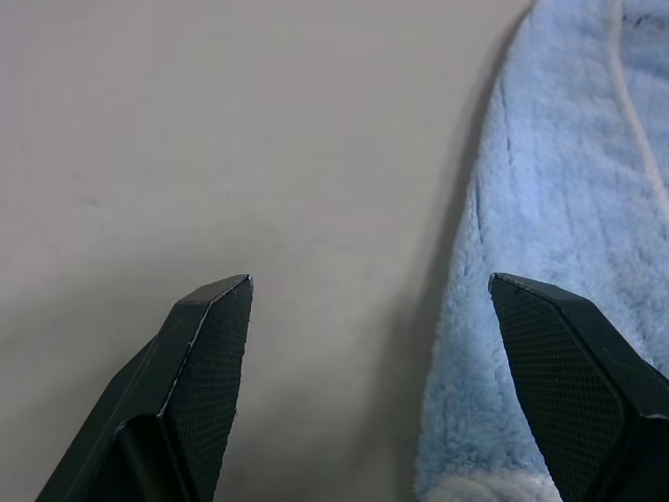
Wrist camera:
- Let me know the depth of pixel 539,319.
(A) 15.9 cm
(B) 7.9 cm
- B
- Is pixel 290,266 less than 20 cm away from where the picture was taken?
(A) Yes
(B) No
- A
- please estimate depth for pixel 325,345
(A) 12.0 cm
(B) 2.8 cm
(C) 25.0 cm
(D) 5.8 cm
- A
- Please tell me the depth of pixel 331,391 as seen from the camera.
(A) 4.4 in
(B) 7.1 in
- A
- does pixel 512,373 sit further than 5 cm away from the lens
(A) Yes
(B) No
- A
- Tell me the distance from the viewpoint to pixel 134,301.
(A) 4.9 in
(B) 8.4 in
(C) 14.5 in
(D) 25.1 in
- A
